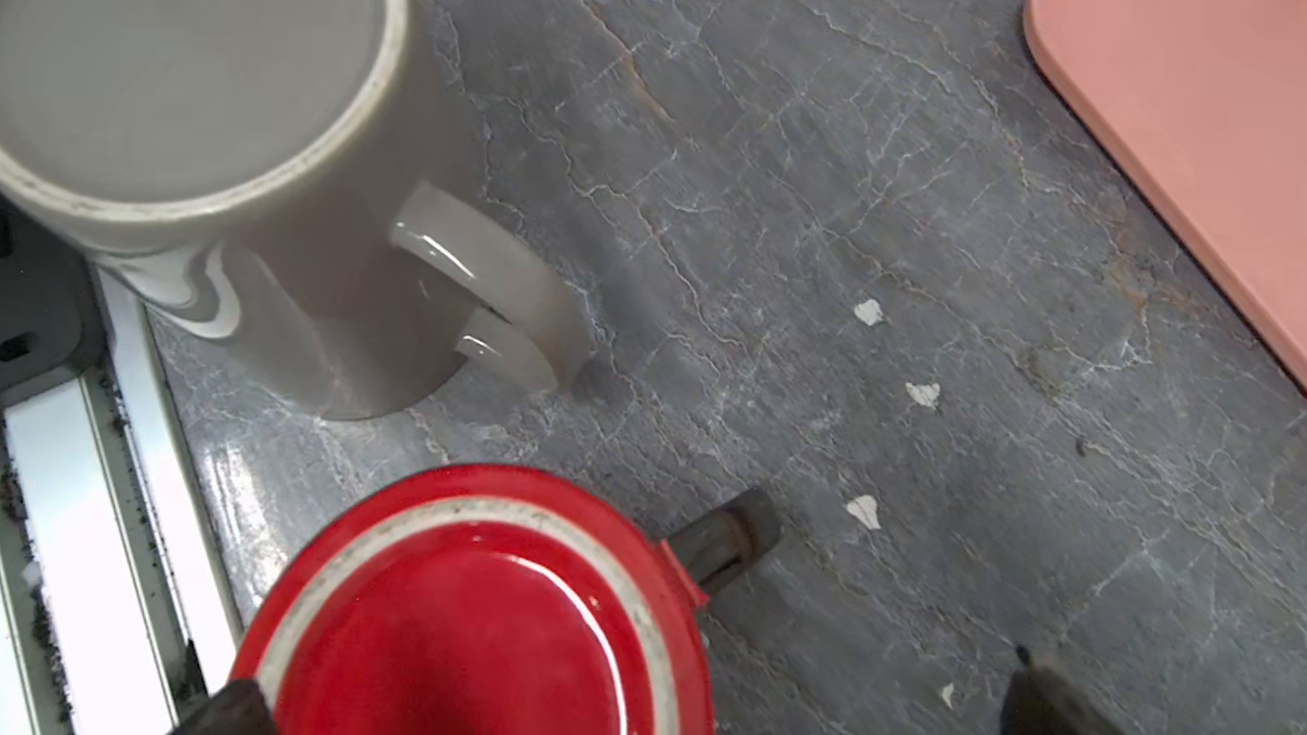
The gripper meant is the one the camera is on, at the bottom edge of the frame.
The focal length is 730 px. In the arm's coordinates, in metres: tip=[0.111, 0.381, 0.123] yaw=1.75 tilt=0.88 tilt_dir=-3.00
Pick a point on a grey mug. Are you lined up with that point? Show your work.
Grey mug: pixel (197, 51)
Going straight down, the gripper lands at: (618, 705)
Offset right in the image ≈ -0.073 m
Offset up in the image ≈ 0.096 m
Image right, in the arm's axes = (cos(yaw), sin(yaw)) = (cos(1.75), sin(1.75)) = (-0.178, 0.984)
Image up, in the arm's axes = (-sin(yaw), cos(yaw)) = (-0.984, -0.178)
Move = offset right × image right + offset up × image up = -0.073 × (-0.178, 0.984) + 0.096 × (-0.984, -0.178) = (-0.081, -0.089) m
New position = tip + move = (0.111, 0.381) + (-0.081, -0.089) = (0.030, 0.292) m
Distance to move = √((-0.081)² + (-0.089)²) = 0.120 m
Lined up (within 0.02 m)? 0.120 ≥ 0.02, so no
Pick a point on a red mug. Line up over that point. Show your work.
Red mug: pixel (467, 725)
Going straight down, the gripper lands at: (618, 705)
Offset right in the image ≈ -0.024 m
Offset up in the image ≈ -0.003 m
Image right, in the arm's axes = (cos(yaw), sin(yaw)) = (cos(1.75), sin(1.75)) = (-0.178, 0.984)
Image up, in the arm's axes = (-sin(yaw), cos(yaw)) = (-0.984, -0.178)
Move = offset right × image right + offset up × image up = -0.024 × (-0.178, 0.984) + (-0.003) × (-0.984, -0.178) = (0.007, -0.023) m
New position = tip + move = (0.111, 0.381) + (0.007, -0.023) = (0.118, 0.358) m
Distance to move = √(0.007² + (-0.023)²) = 0.024 m
Lined up already (within 0.02 m)? 0.024 ≥ 0.02, so no
